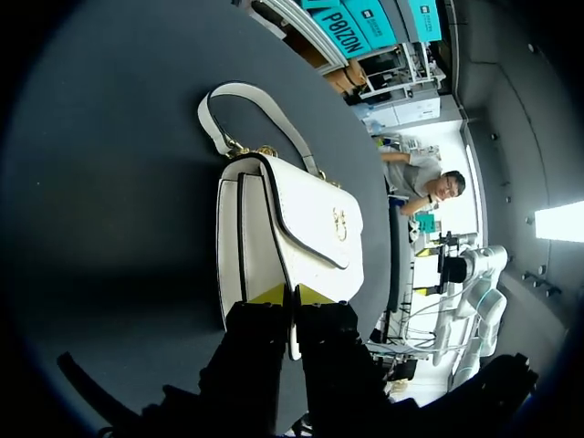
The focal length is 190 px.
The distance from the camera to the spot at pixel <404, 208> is 48.0 in.
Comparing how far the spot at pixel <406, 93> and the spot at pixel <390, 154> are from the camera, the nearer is the spot at pixel <390, 154>.
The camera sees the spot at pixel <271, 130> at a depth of 8.2 in.
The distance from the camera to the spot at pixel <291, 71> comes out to 10.2 in.
